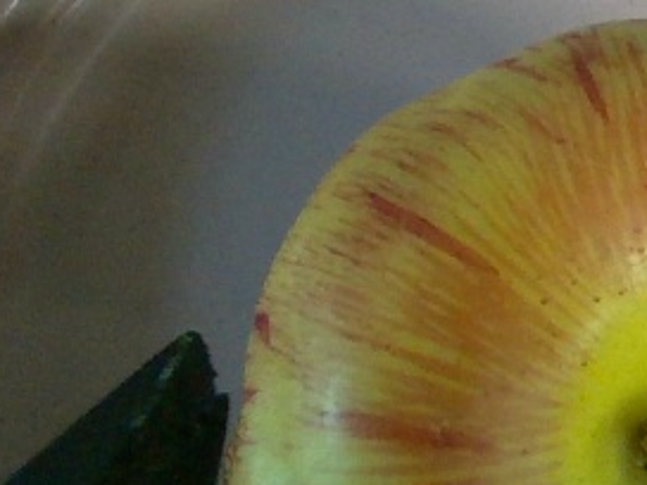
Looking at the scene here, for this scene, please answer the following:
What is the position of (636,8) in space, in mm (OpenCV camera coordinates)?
(46, -35, 134)

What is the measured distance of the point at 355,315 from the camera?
0.07 m

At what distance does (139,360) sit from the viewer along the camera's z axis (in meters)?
0.13

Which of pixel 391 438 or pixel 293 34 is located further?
pixel 293 34

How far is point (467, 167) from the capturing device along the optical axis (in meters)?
0.07

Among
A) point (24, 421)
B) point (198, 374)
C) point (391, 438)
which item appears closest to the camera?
point (391, 438)

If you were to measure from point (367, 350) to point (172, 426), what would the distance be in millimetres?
27

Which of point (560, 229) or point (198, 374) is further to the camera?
point (198, 374)

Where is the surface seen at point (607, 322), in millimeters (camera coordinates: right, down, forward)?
(20, 6, 67)

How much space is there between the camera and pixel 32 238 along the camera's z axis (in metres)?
0.13

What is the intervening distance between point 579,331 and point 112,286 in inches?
3.22

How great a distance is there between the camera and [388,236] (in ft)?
0.23

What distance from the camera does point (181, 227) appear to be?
0.445 ft

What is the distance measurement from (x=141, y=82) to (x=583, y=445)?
0.298 feet

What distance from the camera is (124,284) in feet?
0.44

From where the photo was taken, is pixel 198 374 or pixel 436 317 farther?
pixel 198 374

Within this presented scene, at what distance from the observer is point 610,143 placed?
0.07 m

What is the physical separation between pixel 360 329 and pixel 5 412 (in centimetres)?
7.5

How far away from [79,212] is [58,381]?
0.02 m

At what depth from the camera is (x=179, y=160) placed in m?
0.14

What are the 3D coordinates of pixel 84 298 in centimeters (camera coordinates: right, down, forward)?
(-3.1, 0.7, 13.4)

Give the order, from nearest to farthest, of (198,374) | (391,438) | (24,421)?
(391,438), (198,374), (24,421)
